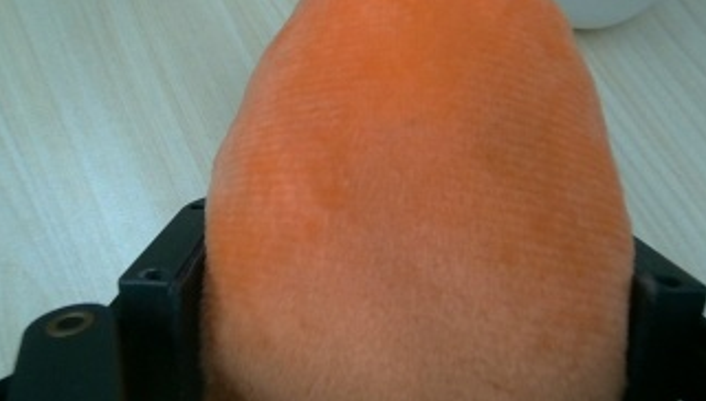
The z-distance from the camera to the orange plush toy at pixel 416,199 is 65 mm.
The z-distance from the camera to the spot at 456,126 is 66 mm.
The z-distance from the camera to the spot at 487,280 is 63 mm.
